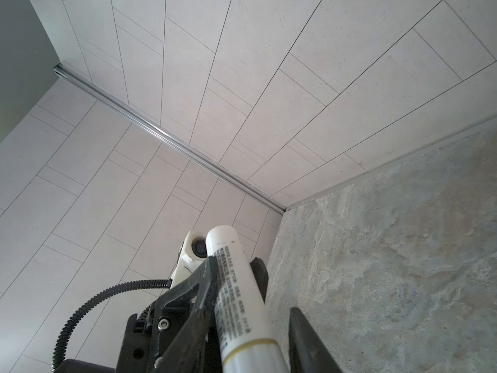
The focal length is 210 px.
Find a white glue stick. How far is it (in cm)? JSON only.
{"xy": [251, 352], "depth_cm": 7.8}
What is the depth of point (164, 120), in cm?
75.5
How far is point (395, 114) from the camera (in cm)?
42.0
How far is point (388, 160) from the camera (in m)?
0.510
